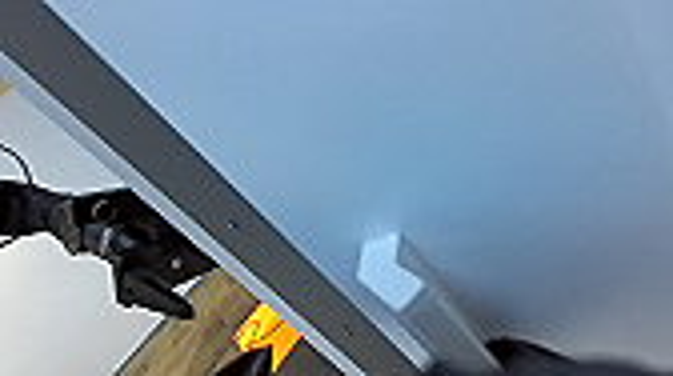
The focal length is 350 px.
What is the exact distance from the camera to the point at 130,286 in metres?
0.30

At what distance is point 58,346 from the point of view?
180.1 centimetres

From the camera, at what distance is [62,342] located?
1.81 metres

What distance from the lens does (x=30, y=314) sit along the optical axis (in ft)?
5.71

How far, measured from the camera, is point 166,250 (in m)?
0.34

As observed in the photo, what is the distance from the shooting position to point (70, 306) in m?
1.83

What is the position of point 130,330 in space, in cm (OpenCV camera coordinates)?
(-111.8, 79.1, 198.1)

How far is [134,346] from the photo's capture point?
78.40 inches

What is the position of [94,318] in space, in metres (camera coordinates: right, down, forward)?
(-1.263, 0.690, 1.888)

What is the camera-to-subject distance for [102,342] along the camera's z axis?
6.251ft

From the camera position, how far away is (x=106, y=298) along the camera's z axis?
1928mm
